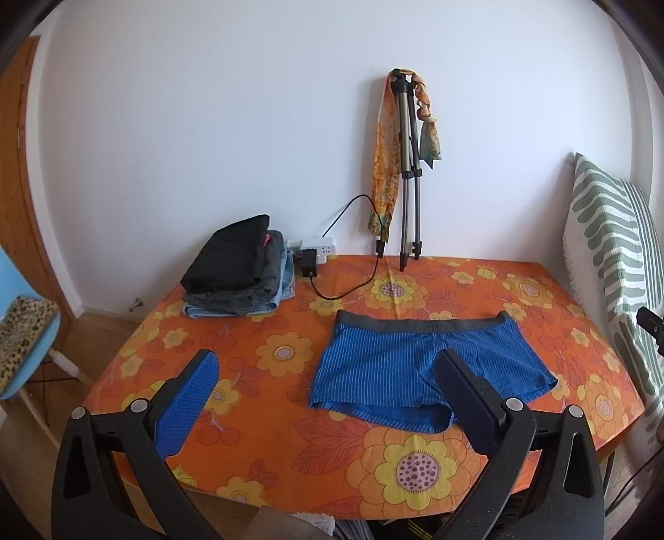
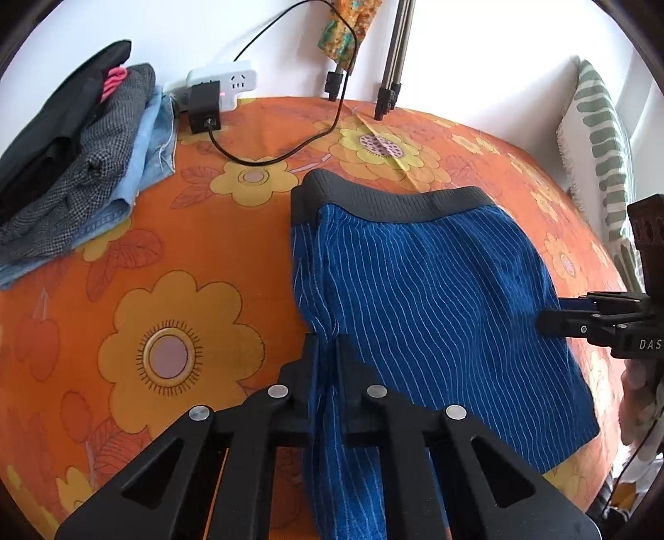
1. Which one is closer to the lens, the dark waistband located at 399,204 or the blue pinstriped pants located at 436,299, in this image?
the blue pinstriped pants
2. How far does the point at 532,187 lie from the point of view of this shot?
approx. 328mm
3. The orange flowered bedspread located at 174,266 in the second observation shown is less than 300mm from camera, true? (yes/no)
yes
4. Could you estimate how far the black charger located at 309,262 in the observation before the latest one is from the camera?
approx. 631mm
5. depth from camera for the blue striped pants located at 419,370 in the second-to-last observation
approx. 357mm
